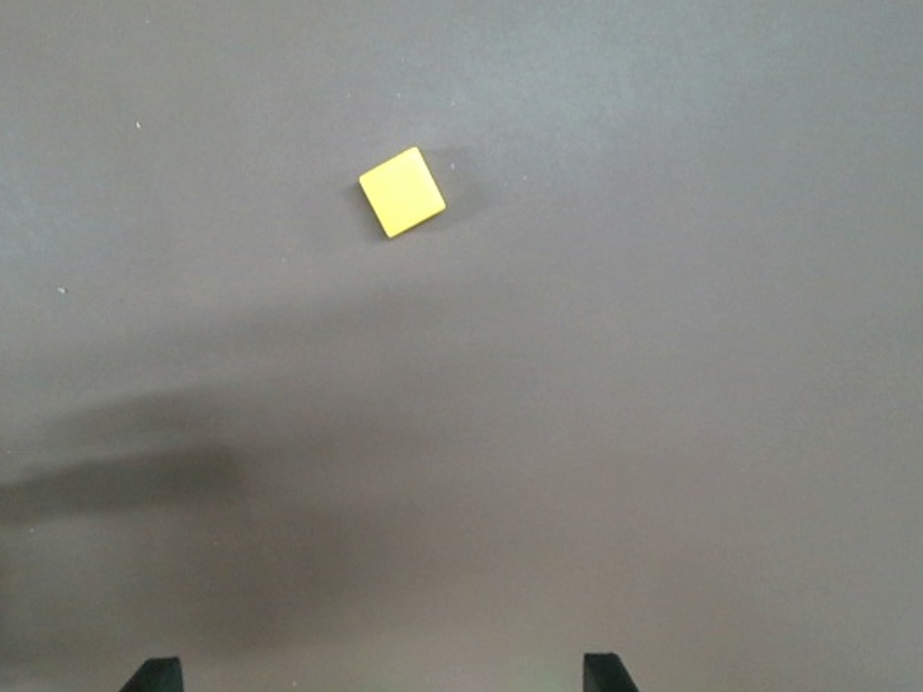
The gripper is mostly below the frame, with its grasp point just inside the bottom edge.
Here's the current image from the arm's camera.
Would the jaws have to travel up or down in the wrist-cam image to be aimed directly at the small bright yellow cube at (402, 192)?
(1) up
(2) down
(1) up
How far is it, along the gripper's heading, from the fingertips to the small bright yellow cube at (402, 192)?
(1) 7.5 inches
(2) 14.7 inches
(2) 14.7 inches
